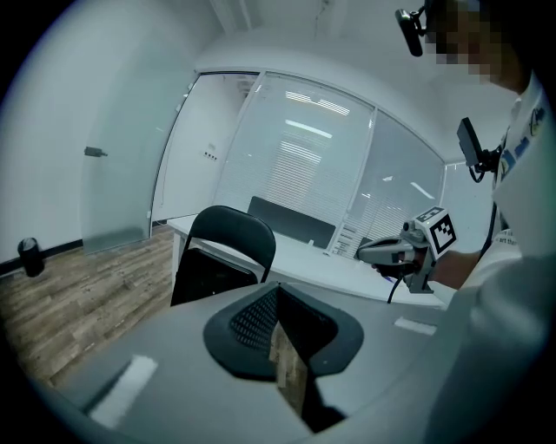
Estimate depth: point x=199, y=171. (Unit: millimeters)
=> 2368 millimetres.
Quick one: depth of point x=346, y=163? (Unit: millimeters)
=> 1066 millimetres.
What's the depth to point x=254, y=201? (Unit: millimeters)
=> 1147 millimetres.
Okay, point x=372, y=197 versus point x=281, y=258: which one's closer to the camera?
=> Point x=281, y=258.
distance camera point x=289, y=140
(Unit: millimeters)
=> 1077 millimetres.
